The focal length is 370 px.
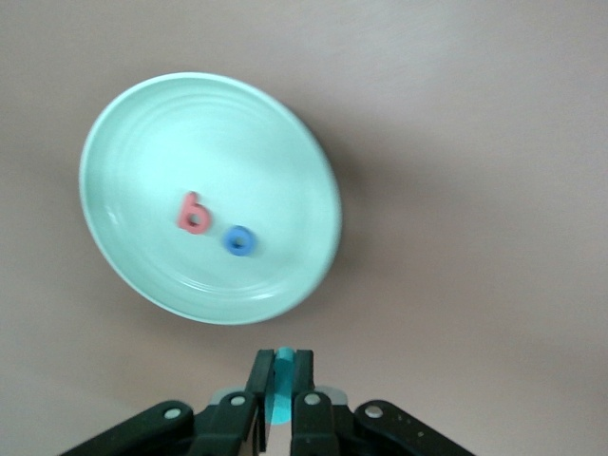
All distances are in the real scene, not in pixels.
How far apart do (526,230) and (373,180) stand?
12.3 cm

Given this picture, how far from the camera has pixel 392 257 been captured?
30.1 centimetres

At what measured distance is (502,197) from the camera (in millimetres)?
272

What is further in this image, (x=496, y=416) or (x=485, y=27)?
(x=496, y=416)

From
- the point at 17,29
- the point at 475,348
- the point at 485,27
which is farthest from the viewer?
the point at 475,348

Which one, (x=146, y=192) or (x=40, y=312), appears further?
(x=40, y=312)

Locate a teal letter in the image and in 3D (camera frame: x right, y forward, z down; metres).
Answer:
(283, 386), at (-0.009, 0.149, 0.063)

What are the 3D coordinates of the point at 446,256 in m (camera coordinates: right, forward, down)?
(0.113, 0.295, 0.020)

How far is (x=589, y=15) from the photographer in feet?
0.735

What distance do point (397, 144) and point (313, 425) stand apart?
0.696 ft

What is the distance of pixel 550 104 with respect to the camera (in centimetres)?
24.4

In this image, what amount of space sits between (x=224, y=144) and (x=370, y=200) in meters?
0.118

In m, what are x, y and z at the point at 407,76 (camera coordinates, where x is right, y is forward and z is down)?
(0.068, 0.248, -0.106)

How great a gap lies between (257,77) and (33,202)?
9.02 inches

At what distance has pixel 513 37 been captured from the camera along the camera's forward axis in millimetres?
232

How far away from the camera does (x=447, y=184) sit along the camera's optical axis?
0.896ft

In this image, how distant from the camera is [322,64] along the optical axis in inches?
9.90

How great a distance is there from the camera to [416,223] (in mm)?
288
